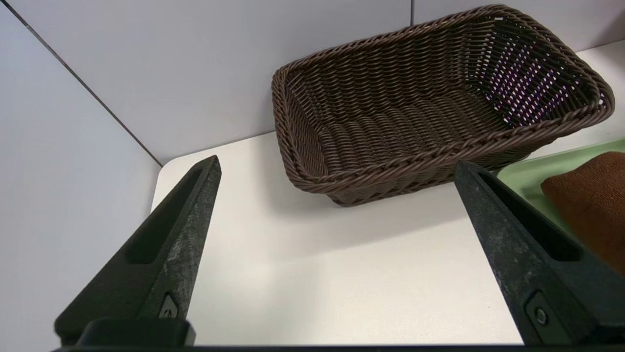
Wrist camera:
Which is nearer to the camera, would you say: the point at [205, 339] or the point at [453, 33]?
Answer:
the point at [205, 339]
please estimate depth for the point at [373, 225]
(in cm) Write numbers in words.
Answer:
thirty-five centimetres
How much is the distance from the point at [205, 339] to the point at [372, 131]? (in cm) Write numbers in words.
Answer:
thirty-one centimetres
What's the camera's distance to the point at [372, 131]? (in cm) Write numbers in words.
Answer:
forty-two centimetres
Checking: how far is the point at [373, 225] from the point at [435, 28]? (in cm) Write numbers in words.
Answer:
twenty-four centimetres
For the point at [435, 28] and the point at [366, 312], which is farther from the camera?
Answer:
the point at [435, 28]
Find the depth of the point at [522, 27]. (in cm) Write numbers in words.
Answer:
thirty-four centimetres
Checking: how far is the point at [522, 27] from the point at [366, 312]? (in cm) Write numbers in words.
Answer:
thirty-five centimetres
